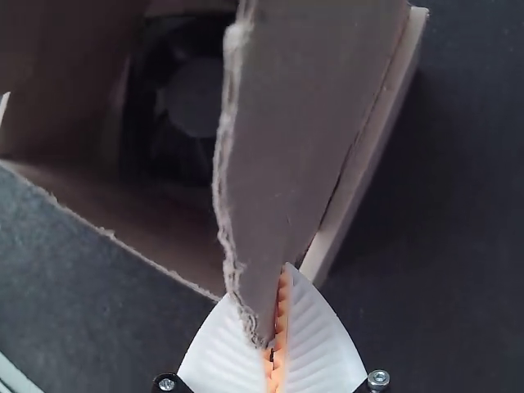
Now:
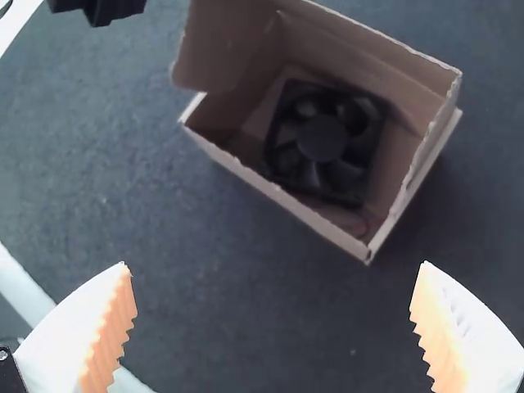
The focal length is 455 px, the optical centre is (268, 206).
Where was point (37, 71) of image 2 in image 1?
out of view
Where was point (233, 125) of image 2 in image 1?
[94, 105]
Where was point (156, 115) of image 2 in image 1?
hidden
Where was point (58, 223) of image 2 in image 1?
out of view
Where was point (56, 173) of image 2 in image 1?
out of view
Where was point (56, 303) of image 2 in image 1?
out of view
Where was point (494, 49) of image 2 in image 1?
out of view
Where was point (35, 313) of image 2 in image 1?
out of view
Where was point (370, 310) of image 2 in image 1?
hidden
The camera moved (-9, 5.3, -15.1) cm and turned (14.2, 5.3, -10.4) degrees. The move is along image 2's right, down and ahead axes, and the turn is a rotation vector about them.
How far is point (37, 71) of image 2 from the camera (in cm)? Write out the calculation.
Match in image 1: out of view, so can't triangulate
Depth by eye ≈ 48.6 cm
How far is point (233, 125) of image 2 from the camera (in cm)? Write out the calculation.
Match in image 1: (94, 105)
Lens distortion: too large to triangulate
Depth by eye ≈ 39.8 cm
